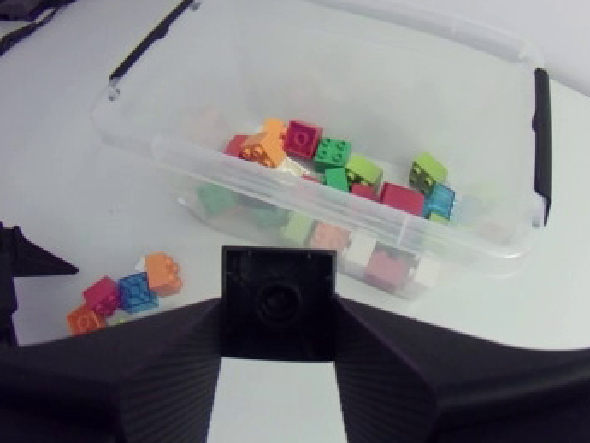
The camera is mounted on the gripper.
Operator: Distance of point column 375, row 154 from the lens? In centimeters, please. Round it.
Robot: It's roughly 39 centimeters from the lens.
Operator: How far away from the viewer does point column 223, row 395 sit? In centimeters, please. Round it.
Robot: Roughly 31 centimeters.
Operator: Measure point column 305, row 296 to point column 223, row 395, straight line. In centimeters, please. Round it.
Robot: Around 25 centimeters, point to point.
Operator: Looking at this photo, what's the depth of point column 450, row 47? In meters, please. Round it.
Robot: I'd say 0.26 meters.
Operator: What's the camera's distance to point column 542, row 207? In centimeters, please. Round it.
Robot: I'd say 17 centimeters.
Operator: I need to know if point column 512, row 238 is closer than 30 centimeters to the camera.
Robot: Yes.
